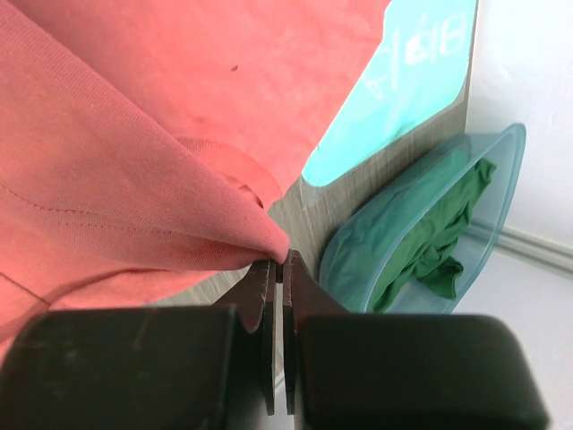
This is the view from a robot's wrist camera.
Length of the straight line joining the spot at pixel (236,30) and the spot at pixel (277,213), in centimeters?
around 13.6cm
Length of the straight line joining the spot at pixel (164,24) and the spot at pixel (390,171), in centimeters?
around 28.4cm
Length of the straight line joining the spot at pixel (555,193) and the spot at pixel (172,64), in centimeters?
around 51.3cm
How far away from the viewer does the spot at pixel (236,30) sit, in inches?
around 8.1in
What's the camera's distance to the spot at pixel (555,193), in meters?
around 0.470m
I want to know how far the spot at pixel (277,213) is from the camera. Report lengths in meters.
around 0.286m
